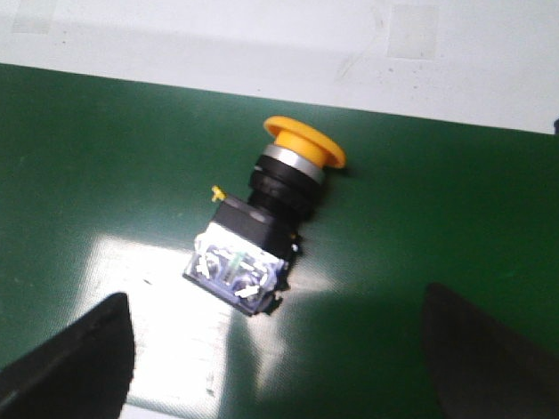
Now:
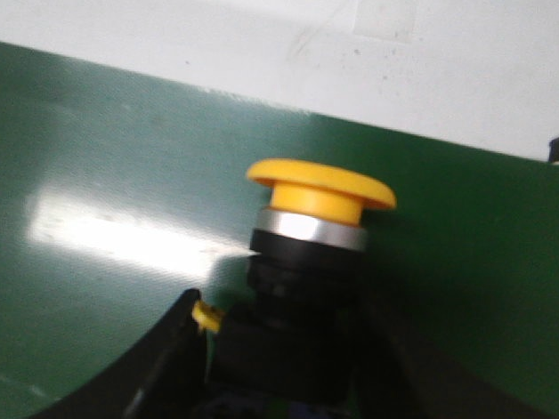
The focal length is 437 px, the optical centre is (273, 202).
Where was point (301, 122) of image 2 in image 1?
[350, 116]
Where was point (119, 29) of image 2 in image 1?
[208, 70]
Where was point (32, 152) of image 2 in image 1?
[168, 151]
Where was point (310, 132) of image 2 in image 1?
[357, 123]
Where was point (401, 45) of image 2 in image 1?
[426, 62]
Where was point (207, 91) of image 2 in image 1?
[283, 101]
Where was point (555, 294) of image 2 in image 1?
[552, 226]
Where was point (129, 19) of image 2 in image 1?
[215, 62]
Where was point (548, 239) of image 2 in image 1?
[543, 186]
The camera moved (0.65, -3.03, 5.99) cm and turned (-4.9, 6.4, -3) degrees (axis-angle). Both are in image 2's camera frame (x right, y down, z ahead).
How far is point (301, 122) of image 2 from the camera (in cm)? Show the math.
Same point in image 1: (350, 116)
Lens distortion: small
Corrected for the turn = (350, 116) rotated by (4.9, -6.4, 3) degrees = (307, 81)
Shift in y = 81 - 122 = -41 px
Pixels from centre = 81 - 202 = -121 px
Depth = (focal length · move down - pixels from centre · move ahead) / shift = (437 · (-3.03) - (-121) · 5.99) / (-41) = (-1324.11 - (-724.79)) / (-41) = -599.32 / (-41) = 14.6 cm
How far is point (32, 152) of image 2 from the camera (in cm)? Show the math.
Same point in image 1: (168, 151)
Lens distortion: small
Corrected for the turn = (168, 151) rotated by (4.9, -6.4, 3) degrees = (117, 103)
Shift in x = 117 - 32 = 85 px
Pixels from centre = 117 - 273 = -156 px
Depth = (focal length · move right - pixels from centre · move ahead) / shift = (437 · 0.65 - (-156) · 5.99) / 85 = (284.05 - (-934.44)) / 85 = 1218.49 / 85 = 14.3 cm
